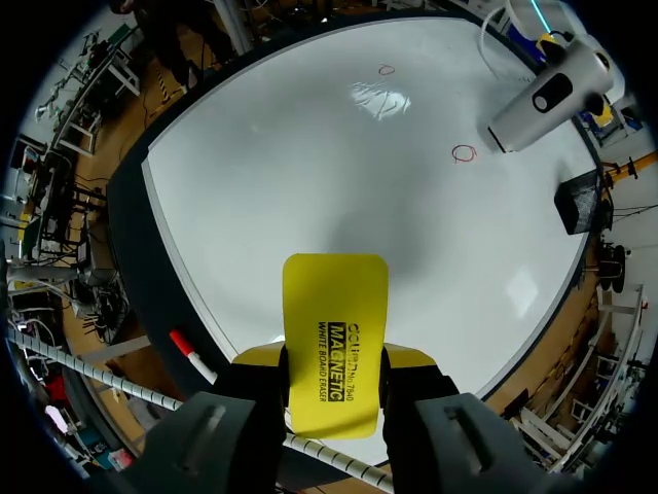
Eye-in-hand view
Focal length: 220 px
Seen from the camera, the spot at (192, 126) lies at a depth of 23 centimeters.
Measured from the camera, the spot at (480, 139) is 21 centimeters away.
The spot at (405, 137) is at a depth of 21 centimeters.
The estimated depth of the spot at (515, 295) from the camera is 20 centimeters.
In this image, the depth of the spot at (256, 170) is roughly 21 centimeters.
